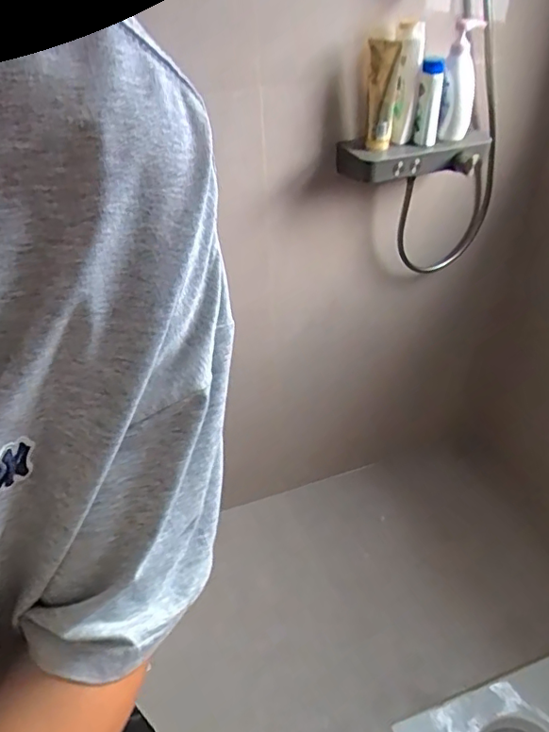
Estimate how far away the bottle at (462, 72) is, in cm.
109.2
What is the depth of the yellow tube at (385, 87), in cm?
107.8
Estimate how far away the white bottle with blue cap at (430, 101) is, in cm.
110.3
